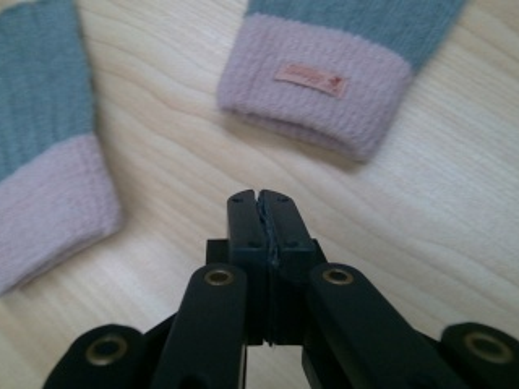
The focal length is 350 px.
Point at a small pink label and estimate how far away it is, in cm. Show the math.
Location: (300, 75)
Opposite edges: (279, 68), (344, 88)
Size in pixels = sqrt((344 - 279)^2 + (88 - 68)^2) = 68 px
Physical size: about 3.2 cm
Distance = focal length * physical size / size in pixels = 350 * 3.2 / 68 = 16.5 cm
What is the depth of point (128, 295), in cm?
17.1
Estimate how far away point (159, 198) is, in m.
0.18
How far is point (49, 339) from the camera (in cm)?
17.3
